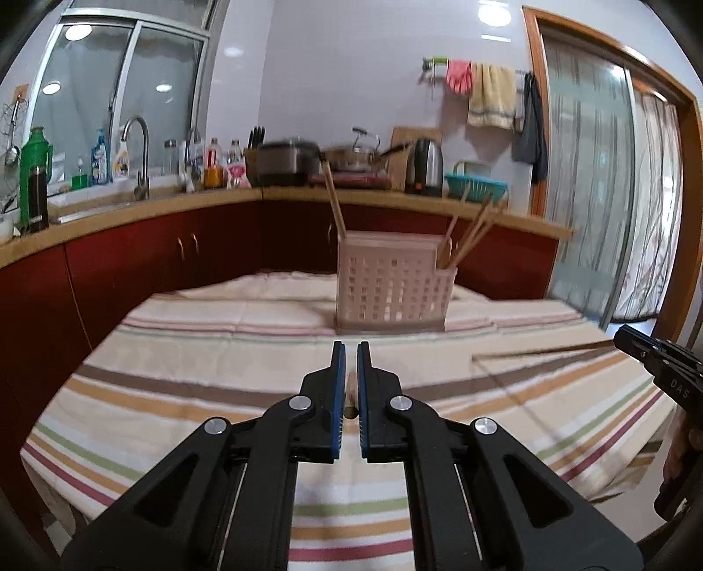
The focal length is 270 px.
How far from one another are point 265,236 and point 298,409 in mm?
1082

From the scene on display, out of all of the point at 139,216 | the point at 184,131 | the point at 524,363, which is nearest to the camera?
the point at 524,363

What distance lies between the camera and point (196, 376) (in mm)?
286

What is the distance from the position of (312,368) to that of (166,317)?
0.971ft

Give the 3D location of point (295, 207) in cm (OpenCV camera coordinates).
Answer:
(-21.1, -28.5, 97.3)

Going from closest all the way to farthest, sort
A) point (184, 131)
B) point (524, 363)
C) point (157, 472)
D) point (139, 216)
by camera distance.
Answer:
point (157, 472)
point (524, 363)
point (139, 216)
point (184, 131)

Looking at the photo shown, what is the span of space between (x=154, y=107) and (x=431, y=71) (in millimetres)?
1513

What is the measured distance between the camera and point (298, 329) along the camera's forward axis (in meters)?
0.414

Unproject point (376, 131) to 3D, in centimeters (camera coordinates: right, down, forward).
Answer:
(13.3, -81.3, 127.9)

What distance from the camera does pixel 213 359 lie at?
12.67 inches

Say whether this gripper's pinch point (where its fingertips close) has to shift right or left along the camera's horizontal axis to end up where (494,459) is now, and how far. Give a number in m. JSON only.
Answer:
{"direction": "right", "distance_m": 0.036}

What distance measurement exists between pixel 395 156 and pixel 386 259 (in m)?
1.059

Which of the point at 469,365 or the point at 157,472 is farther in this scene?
the point at 469,365

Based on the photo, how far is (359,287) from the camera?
381 mm

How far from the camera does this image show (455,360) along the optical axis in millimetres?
355

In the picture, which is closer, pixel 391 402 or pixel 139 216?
pixel 391 402

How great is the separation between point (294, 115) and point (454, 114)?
949mm

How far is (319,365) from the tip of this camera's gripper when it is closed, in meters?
0.221

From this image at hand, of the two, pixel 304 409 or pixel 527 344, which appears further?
pixel 527 344

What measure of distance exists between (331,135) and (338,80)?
1.201ft

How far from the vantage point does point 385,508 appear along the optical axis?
16.1 centimetres

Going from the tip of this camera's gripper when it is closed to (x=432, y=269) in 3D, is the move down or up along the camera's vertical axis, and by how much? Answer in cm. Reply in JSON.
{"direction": "up", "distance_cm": 5.5}

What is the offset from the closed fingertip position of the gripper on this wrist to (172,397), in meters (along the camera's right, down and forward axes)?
(-0.207, 0.098, 0.113)

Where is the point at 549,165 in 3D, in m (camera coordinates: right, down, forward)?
(1.122, -0.666, 1.118)

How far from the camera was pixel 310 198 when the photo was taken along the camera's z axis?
36.45 inches

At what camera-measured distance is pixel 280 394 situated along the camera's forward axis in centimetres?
28.1

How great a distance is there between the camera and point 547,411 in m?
0.244
